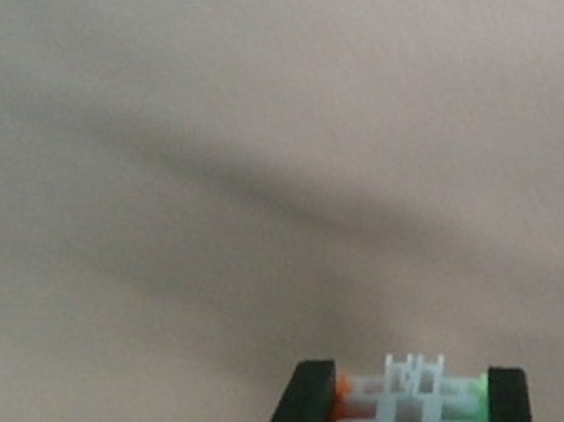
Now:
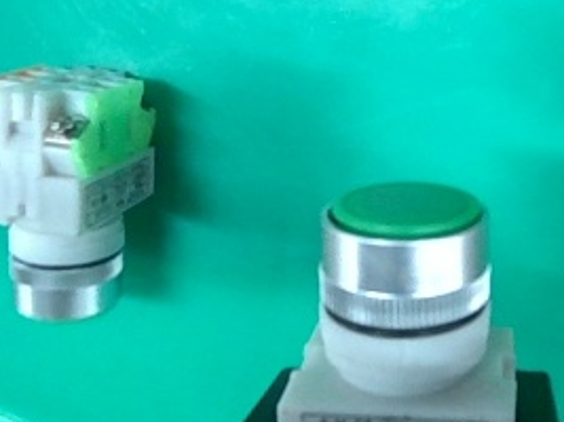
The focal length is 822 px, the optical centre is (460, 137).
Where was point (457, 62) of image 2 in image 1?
out of view
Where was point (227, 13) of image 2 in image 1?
out of view
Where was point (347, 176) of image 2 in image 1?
out of view
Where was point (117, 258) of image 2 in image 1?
out of view
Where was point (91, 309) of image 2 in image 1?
out of view
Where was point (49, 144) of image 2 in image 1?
out of view
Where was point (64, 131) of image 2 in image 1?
out of view
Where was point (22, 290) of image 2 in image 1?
out of view
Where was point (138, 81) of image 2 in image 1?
out of view
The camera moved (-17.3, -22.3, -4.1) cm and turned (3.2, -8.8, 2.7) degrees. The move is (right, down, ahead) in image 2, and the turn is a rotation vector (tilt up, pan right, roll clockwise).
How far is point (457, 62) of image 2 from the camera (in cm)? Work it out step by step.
Match in image 1: out of view, so can't triangulate
Depth by eye ≈ 20.8 cm
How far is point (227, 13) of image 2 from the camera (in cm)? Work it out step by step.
Match in image 1: out of view, so can't triangulate
Depth by eye ≈ 21.5 cm
